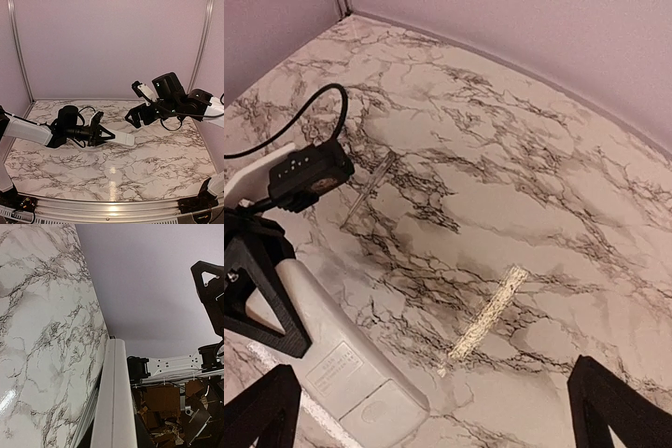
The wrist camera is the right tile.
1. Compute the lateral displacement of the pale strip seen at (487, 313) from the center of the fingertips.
6.6 cm right
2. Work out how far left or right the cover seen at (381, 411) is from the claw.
3.0 cm left
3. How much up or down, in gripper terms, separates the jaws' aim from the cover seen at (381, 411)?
8.8 cm down
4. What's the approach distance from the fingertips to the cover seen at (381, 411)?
roughly 3.9 cm
